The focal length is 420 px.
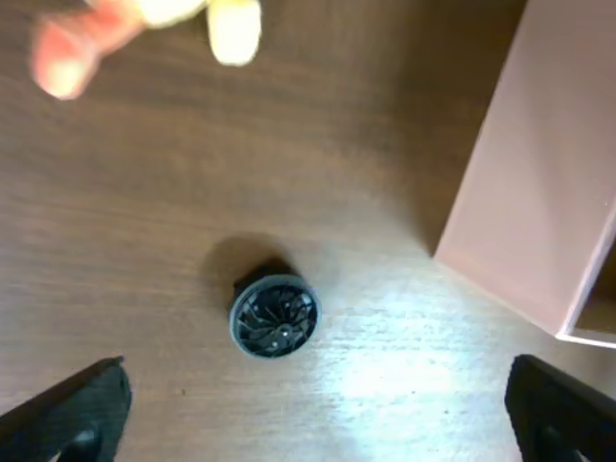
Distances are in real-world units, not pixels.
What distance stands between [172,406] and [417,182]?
201mm

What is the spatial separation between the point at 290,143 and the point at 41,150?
0.12 meters

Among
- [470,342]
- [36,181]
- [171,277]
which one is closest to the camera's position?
[36,181]

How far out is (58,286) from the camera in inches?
8.44

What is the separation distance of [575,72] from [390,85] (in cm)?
9.3

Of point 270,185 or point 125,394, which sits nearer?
point 125,394

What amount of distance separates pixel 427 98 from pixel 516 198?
7.6 cm

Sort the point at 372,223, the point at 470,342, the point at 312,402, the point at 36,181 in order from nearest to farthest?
the point at 36,181
the point at 372,223
the point at 312,402
the point at 470,342

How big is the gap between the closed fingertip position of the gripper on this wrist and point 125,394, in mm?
44

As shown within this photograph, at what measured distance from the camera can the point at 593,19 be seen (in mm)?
202

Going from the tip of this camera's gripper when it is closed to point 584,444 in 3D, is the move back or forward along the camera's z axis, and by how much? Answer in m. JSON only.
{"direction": "back", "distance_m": 0.027}

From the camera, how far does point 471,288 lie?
292mm

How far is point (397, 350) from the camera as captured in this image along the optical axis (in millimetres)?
289

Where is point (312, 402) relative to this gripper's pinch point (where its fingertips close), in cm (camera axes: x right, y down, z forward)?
(0.1, 8.2, 18.7)

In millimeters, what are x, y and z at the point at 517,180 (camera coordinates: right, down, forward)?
(115, -28, 224)

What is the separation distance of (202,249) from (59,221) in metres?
0.07

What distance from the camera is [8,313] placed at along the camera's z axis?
212mm

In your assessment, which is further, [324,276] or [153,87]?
[324,276]

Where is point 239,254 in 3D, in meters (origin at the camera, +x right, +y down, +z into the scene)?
(-0.038, 0.013, 0.237)

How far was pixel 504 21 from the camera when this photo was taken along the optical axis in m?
0.24

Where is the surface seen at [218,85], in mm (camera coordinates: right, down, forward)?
(-44, -72, 208)

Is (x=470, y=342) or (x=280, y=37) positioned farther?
(x=470, y=342)

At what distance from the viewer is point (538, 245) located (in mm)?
205

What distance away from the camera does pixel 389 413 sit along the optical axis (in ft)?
1.00

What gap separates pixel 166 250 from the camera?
0.736ft

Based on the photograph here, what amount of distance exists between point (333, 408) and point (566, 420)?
23.5cm

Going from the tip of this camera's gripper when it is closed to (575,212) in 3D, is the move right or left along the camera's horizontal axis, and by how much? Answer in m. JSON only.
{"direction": "right", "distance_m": 0.123}
